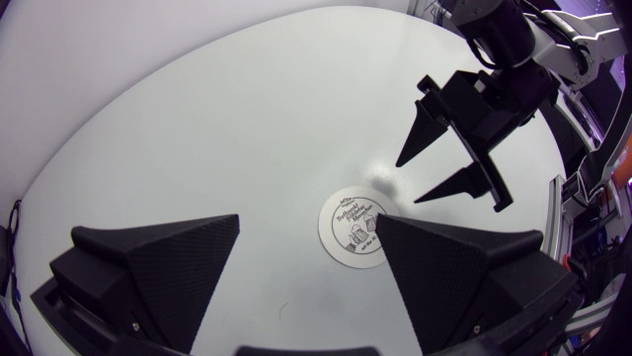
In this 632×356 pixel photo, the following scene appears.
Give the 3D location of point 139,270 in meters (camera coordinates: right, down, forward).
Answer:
(-0.042, 0.028, 0.041)

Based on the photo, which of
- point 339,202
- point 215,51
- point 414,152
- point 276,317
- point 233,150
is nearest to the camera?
point 276,317

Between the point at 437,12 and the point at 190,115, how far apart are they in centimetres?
145.1

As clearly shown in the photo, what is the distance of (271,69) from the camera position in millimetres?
408

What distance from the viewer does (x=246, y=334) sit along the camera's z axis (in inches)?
6.82

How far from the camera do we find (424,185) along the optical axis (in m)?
0.275

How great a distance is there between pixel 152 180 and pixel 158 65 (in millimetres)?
337

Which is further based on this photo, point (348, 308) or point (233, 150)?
point (233, 150)

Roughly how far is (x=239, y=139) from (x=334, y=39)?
1.205 feet

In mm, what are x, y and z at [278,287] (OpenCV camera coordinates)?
(-27, 130, 205)

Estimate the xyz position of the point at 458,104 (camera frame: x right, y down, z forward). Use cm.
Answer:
(9.5, -3.5, 11.3)

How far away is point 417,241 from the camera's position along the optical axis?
2.97 inches

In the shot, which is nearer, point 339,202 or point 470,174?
point 470,174

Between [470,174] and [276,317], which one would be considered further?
[276,317]

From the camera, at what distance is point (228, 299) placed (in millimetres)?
194

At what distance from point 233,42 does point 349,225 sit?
1.625 feet

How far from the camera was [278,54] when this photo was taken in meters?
0.442

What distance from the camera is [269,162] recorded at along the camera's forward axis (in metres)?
0.290

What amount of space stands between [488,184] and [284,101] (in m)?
0.308

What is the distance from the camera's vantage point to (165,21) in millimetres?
361

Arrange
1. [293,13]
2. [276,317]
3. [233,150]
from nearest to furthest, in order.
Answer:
[276,317] → [233,150] → [293,13]

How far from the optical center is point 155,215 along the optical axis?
0.787ft

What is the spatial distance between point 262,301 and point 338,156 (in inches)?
7.92
